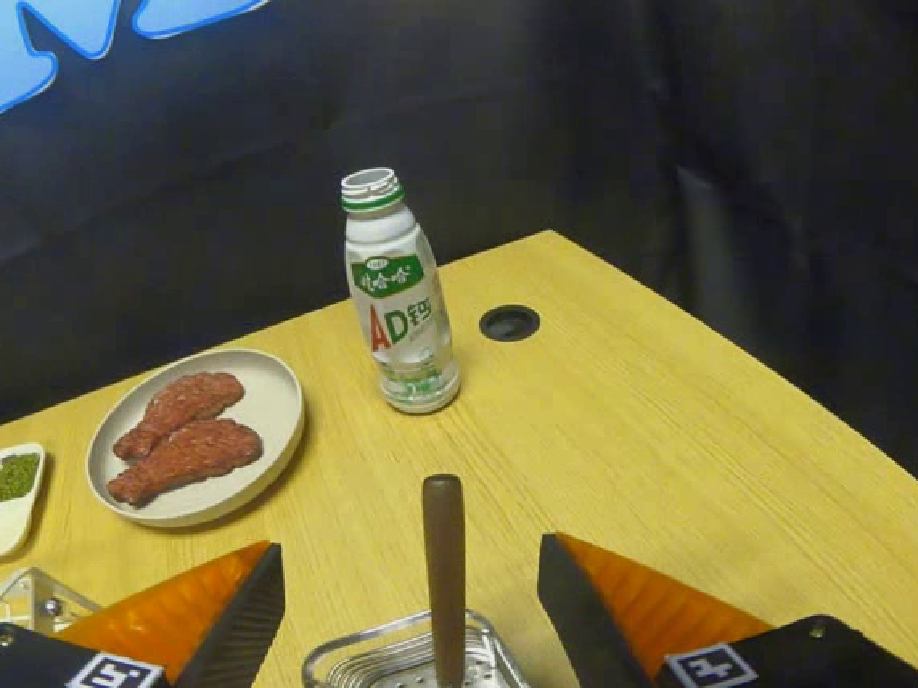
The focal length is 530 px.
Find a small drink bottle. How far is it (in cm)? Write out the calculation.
Pixel: (399, 293)
Edge pixels: (352, 301), (440, 281)
Size in pixels = √((440 - 352)² + (301 - 281)²) = 90 px
Actual size ≈ 5.6 cm
Depth = focal length × actual size / size in pixels = 530 × 5.6 / 90 = 33.0 cm
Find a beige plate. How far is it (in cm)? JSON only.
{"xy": [267, 410], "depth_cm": 40.6}
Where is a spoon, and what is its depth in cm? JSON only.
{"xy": [446, 643], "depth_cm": 14.4}
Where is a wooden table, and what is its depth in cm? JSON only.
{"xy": [737, 483], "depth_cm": 26.9}
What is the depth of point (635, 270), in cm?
74.1
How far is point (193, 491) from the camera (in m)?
0.348
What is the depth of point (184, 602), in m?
0.100
